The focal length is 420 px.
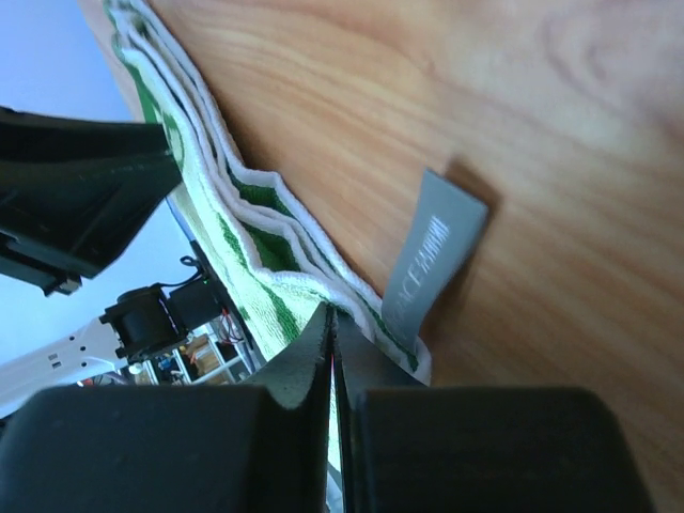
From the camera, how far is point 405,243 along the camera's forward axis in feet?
0.289

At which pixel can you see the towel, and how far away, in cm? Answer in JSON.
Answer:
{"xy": [263, 294], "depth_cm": 16.1}

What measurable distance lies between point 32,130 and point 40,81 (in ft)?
1.690

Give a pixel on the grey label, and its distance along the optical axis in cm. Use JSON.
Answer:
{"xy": [433, 251], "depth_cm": 8.1}

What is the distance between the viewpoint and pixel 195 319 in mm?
565

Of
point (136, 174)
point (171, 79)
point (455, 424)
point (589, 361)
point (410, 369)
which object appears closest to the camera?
point (455, 424)

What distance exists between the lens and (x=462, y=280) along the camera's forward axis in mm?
81

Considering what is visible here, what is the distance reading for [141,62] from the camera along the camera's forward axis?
0.178m

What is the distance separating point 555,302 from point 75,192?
21.8 centimetres

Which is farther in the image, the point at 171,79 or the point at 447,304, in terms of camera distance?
the point at 171,79

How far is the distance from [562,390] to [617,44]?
0.033 metres

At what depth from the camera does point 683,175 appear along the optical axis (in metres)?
0.040

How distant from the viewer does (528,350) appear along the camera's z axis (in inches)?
2.88

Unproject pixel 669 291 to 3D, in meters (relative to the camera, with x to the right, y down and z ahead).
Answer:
(0.038, 0.004, 0.047)

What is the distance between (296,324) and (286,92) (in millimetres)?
85

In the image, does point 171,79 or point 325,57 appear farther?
point 171,79

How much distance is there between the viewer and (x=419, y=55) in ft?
0.207

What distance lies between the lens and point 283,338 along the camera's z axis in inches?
6.83

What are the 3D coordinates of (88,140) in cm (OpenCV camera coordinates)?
(-13.7, -6.3, 22.5)
